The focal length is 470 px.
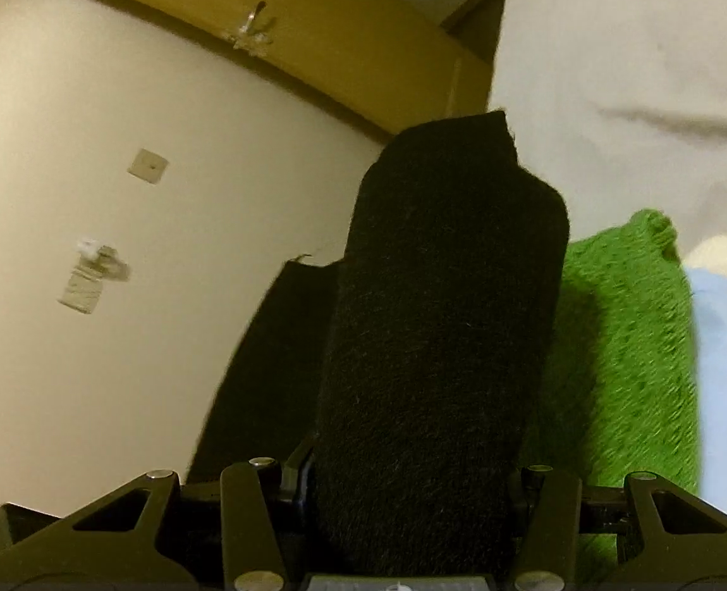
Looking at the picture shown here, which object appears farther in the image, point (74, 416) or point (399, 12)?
point (399, 12)

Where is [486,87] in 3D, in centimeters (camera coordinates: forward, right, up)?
(192.1, 52.7, 94.3)

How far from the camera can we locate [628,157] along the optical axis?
0.365 metres

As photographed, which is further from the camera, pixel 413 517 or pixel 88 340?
pixel 88 340

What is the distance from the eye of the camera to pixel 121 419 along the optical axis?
99.8cm

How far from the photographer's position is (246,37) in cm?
132.7

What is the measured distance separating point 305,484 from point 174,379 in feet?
3.650

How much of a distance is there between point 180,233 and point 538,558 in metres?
1.273

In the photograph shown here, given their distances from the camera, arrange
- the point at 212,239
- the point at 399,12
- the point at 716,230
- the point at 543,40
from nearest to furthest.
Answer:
1. the point at 716,230
2. the point at 543,40
3. the point at 212,239
4. the point at 399,12

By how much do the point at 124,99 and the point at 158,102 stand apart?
0.107 metres

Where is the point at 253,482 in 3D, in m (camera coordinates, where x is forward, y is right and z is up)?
(0.086, -0.022, -0.036)

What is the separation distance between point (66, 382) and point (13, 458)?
0.232 meters

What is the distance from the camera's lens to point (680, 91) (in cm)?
32.2

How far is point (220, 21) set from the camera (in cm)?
129.5

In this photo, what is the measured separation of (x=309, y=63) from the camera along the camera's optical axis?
142.8 cm

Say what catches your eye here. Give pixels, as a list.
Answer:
- green knit [618,352]

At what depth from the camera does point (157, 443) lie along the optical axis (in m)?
1.024

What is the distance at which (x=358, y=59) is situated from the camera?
154.5 cm
